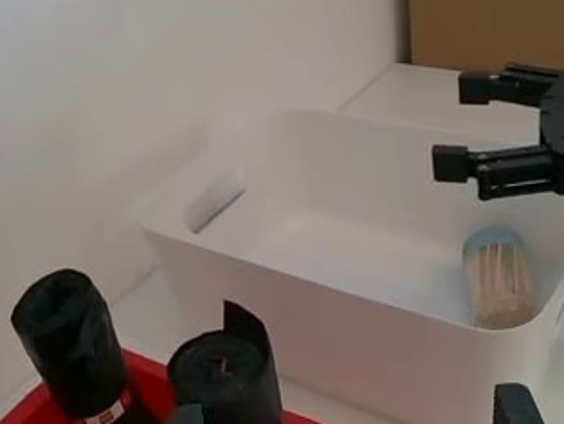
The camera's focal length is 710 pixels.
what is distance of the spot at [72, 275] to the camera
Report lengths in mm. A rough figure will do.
384 mm.
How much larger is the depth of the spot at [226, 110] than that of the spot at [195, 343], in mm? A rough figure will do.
364 mm.
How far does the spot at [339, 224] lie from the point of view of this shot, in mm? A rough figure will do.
646 mm.
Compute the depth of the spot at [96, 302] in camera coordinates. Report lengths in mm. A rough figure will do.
373 mm.
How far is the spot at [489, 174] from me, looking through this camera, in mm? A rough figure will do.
341 mm.
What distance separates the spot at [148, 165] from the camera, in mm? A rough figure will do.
619 mm.
